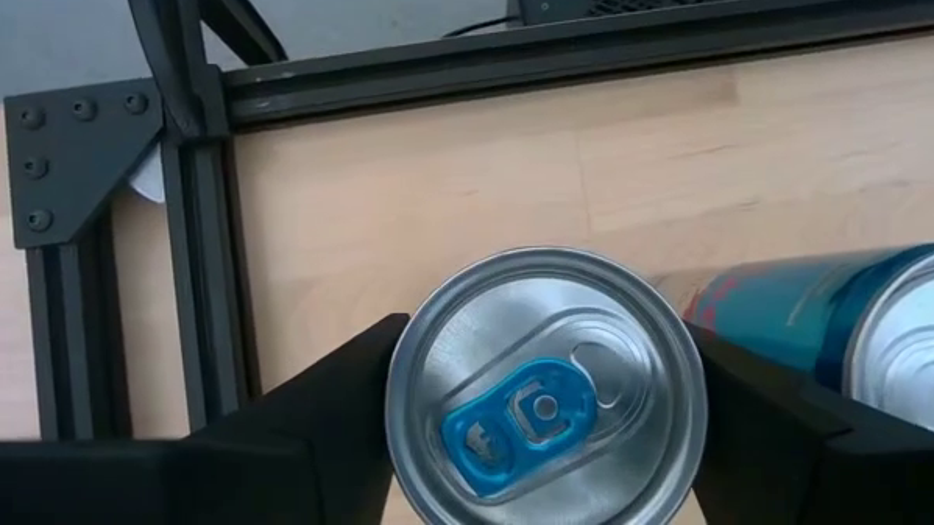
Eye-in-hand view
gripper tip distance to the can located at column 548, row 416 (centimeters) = 3.0
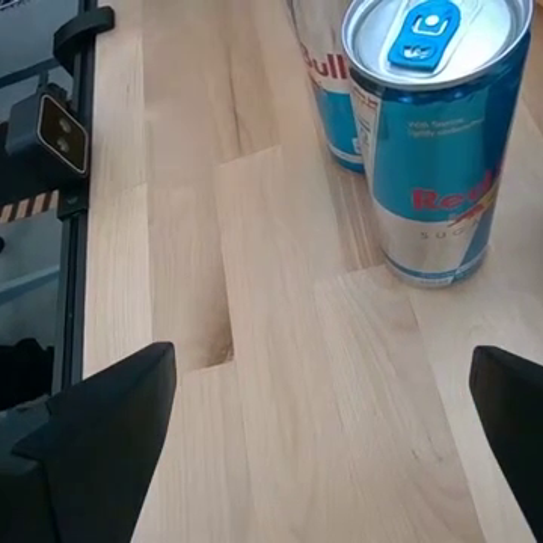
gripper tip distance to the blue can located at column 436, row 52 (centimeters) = 9.1
